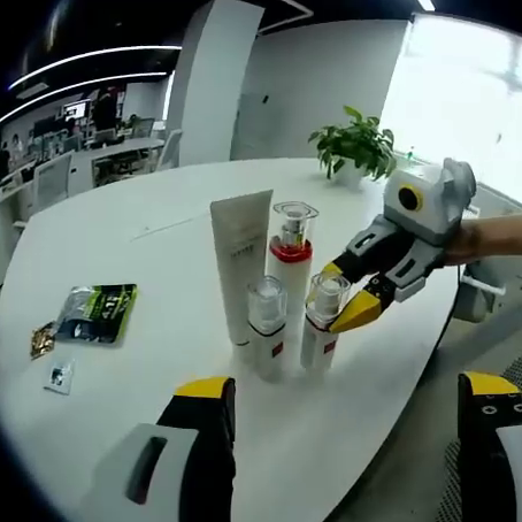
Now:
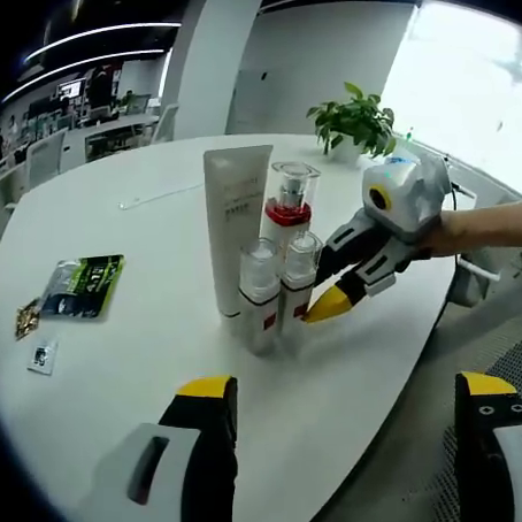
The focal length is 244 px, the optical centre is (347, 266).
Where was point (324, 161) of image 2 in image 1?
[328, 185]
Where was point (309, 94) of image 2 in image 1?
[310, 116]
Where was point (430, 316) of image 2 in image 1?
[432, 334]
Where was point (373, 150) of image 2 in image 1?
[374, 172]
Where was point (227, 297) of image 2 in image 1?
[237, 328]
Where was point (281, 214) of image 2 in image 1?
[284, 252]
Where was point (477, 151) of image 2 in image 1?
[478, 165]
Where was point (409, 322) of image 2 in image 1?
[409, 344]
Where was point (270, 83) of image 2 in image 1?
[272, 106]
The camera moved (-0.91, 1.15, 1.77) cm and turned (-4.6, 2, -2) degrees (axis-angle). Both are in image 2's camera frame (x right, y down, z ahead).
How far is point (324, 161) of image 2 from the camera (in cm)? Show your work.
Match in image 1: (328, 185)
Lens distortion: too large to triangulate
Depth ≈ 92.5 cm
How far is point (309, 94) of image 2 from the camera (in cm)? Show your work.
Match in image 1: (310, 116)
Lens distortion: too large to triangulate
Depth ≈ 236.6 cm
